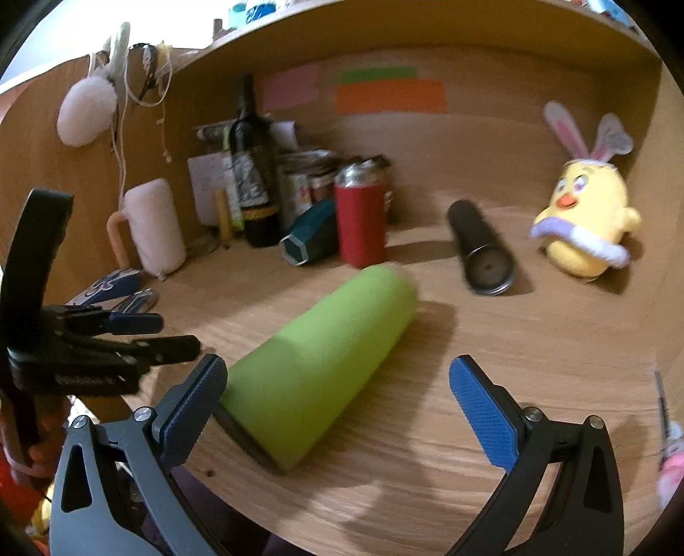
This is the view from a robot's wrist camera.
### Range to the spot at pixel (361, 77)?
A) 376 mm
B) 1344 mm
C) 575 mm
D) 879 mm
A

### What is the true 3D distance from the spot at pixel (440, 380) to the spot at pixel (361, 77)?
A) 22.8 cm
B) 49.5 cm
B

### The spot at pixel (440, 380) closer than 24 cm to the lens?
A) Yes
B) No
A

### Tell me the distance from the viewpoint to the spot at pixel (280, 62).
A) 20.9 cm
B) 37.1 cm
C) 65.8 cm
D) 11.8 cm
B

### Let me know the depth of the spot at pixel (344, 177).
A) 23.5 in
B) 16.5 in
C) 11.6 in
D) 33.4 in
C

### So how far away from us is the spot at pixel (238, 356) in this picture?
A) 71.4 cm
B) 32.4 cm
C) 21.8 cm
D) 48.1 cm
C

